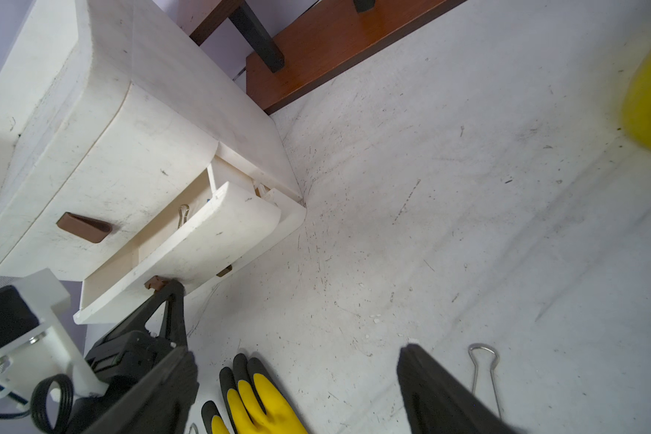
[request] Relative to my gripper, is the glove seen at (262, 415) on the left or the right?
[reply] Left
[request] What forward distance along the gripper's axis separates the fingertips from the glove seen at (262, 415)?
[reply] ~9.2 centimeters
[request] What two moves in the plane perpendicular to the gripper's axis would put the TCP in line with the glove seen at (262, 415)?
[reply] Left by 3.5 centimeters; down by 21.9 centimeters
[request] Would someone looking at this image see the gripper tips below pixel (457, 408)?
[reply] No
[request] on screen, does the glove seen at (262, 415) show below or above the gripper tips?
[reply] Below
